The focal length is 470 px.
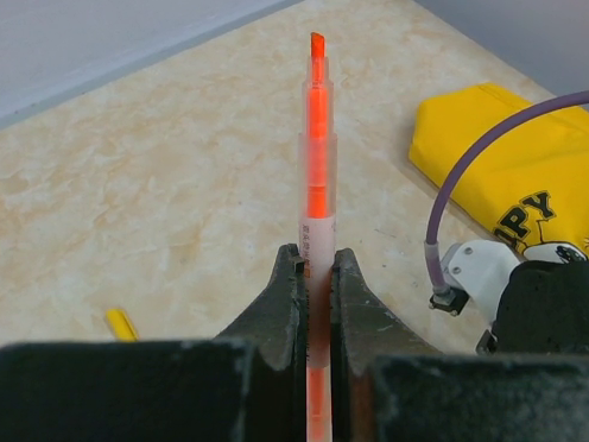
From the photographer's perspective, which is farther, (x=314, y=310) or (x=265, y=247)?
(x=265, y=247)

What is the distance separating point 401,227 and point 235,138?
8.63 inches

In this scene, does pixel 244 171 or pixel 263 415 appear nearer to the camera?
pixel 263 415

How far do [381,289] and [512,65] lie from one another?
468 millimetres

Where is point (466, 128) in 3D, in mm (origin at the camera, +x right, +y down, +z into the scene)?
(199, -106, 522)

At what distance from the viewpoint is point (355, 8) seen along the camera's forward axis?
0.712 m

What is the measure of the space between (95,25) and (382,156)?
382 millimetres

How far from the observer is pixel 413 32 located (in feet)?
2.267

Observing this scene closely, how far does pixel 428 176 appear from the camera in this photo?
20.78 inches

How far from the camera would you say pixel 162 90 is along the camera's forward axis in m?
0.581

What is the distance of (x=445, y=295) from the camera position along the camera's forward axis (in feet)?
1.090

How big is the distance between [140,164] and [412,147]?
1.000ft

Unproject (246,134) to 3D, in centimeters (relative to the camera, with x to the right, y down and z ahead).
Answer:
(-5.7, -10.3, 55.3)

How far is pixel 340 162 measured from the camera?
1.780 feet

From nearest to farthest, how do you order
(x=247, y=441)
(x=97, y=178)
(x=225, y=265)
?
(x=247, y=441) → (x=225, y=265) → (x=97, y=178)

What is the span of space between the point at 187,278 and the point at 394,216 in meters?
0.228

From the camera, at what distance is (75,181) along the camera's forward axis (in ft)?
1.640

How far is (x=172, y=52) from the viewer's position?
62.8cm

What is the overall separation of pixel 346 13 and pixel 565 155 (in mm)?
391

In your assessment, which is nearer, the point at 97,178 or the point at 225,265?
the point at 225,265

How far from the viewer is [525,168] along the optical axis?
0.489m

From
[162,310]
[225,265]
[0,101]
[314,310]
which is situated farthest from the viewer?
[0,101]

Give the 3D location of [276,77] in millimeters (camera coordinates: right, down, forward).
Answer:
(-24, -190, 611)
